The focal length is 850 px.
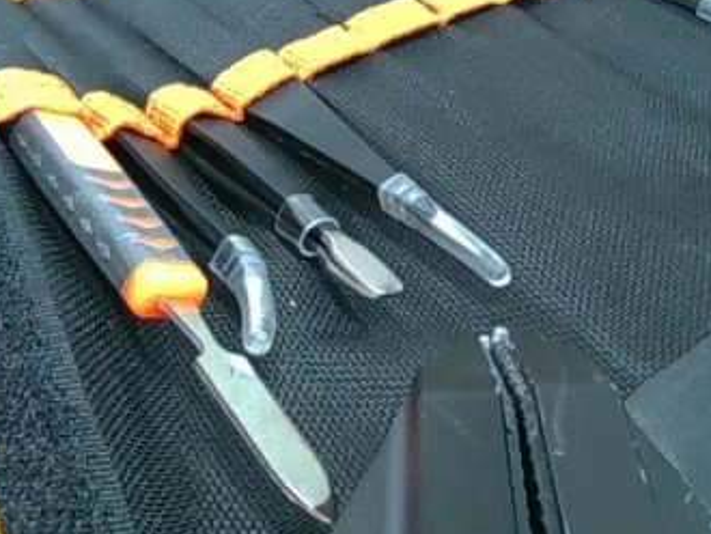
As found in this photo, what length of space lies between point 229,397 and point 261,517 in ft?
0.052

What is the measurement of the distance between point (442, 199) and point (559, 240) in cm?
2.0

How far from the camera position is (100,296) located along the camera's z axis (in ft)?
0.373

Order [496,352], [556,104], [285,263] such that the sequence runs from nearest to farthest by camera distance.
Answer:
[496,352], [285,263], [556,104]

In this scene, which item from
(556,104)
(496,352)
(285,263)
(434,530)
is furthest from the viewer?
(556,104)

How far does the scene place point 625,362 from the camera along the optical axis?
0.375 ft

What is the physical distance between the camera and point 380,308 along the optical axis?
4.76 inches

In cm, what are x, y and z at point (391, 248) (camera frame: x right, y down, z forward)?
(0.6, -0.3, 13.2)

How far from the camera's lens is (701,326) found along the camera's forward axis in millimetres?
119

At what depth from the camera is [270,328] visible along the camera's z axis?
0.115 meters

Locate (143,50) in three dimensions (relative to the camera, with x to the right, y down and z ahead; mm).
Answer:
(-41, -42, 167)

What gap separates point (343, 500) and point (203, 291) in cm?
3.3

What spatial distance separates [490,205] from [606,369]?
0.036 meters

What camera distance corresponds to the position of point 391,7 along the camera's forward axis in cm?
17.6

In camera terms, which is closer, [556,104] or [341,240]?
[341,240]

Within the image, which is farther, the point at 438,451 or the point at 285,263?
the point at 285,263

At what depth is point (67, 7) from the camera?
18.1 cm

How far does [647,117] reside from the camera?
0.154m

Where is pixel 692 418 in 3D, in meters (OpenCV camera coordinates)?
(0.043, 0.019, 0.105)

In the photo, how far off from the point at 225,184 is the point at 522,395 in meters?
0.074

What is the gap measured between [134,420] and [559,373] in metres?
0.049

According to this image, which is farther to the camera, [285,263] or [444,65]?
[444,65]

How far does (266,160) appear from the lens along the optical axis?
0.140 metres
